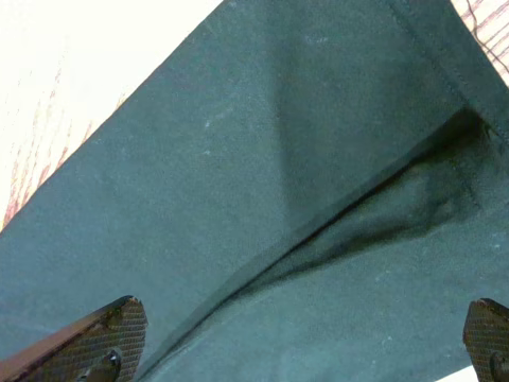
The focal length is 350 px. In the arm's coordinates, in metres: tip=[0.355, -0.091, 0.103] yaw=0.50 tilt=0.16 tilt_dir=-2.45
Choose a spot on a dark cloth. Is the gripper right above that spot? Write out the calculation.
Dark cloth: pixel (320, 190)
Where the gripper would land: (335, 166)
Offset right in the picture ~ -0.009 m
Offset up in the picture ~ -0.016 m
Picture right, in the arm's axes = (cos(yaw), sin(yaw)) = (cos(0.50), sin(0.50)) = (0.878, 0.479)
Picture up, in the arm's axes = (-sin(yaw), cos(yaw)) = (-0.479, 0.878)
Move = offset right * picture right + offset up * picture up = -0.009 * (0.878, 0.479) + (-0.016) * (-0.479, 0.878) = (0.000, -0.018) m
Goal = tip + move = (0.355, -0.091) + (0.000, -0.018) = (0.355, -0.109) m
Distance to move = sqrt(0.000**2 + (-0.018)**2) = 0.018 m
Lined up (within 0.02 m)? 0.018 < 0.02, so yes
